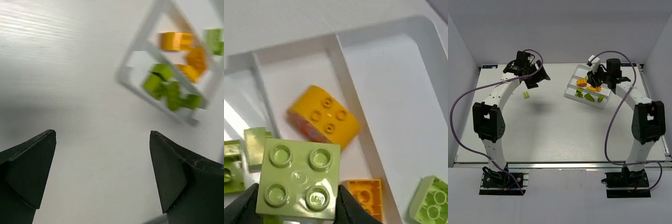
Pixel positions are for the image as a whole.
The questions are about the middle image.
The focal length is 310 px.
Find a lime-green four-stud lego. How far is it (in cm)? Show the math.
Position in the image: (300, 179)
Opposite edges: (294, 221), (303, 141)
Apparent span = sqrt((303 - 294)**2 + (221 - 141)**2) = 81 px
Actual span ~ 3.2 cm
Distance from the camera = focal length * actual span / apparent span = 310 * 3.2 / 81 = 12.2 cm
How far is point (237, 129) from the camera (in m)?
0.289
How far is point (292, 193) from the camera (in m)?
0.117
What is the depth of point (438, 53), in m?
0.314
